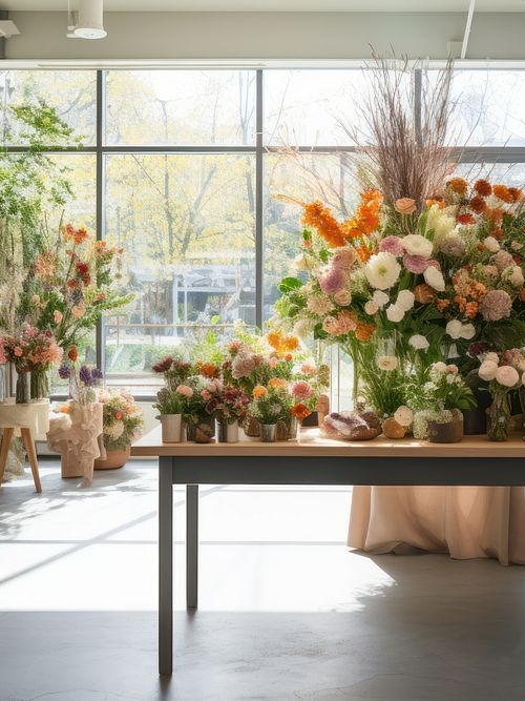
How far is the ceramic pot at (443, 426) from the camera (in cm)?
318.9
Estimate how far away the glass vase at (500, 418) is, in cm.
327.5
